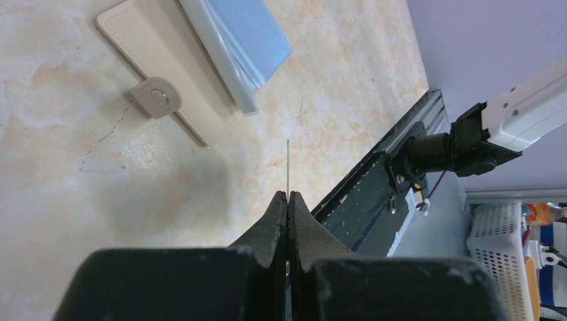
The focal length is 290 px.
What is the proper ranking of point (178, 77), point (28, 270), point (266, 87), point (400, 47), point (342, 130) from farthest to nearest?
point (400, 47) > point (342, 130) > point (266, 87) > point (178, 77) > point (28, 270)

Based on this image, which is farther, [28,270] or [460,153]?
[460,153]

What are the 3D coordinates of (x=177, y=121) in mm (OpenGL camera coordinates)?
(-77, 27, -201)

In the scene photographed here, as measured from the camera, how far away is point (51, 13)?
0.504ft

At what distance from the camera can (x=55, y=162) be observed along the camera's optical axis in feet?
0.486

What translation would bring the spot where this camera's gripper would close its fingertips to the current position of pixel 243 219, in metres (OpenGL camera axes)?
(-0.036, -0.028, -0.083)

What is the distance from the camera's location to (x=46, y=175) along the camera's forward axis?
0.475 ft

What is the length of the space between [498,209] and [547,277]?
2.939 feet

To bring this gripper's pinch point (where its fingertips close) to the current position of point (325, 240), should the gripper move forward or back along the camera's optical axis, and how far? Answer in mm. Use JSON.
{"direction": "back", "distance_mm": 65}

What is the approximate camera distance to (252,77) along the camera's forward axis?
0.244 metres

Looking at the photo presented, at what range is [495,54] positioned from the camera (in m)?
0.622

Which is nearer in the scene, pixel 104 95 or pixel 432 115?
pixel 104 95

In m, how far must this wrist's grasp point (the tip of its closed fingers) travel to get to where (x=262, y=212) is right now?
0.105

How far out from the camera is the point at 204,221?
0.208 m

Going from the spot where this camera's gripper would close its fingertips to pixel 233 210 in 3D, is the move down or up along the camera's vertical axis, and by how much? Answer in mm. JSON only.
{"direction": "down", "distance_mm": 20}

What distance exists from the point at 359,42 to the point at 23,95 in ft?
1.293

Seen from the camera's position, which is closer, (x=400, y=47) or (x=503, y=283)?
(x=400, y=47)

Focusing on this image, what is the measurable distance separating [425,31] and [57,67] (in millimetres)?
736

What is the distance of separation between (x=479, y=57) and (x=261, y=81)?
620mm

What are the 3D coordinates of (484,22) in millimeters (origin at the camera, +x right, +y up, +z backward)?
(419, 295, -609)

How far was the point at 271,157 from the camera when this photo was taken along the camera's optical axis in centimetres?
26.4

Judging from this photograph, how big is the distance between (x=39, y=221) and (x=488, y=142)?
456mm

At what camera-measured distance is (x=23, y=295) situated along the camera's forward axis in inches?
5.29

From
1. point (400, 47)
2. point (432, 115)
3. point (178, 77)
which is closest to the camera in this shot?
point (178, 77)

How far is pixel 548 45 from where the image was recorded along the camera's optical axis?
22.42 inches

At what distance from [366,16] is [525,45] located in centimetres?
39.0

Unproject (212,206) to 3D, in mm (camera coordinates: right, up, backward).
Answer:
(-56, -34, -214)
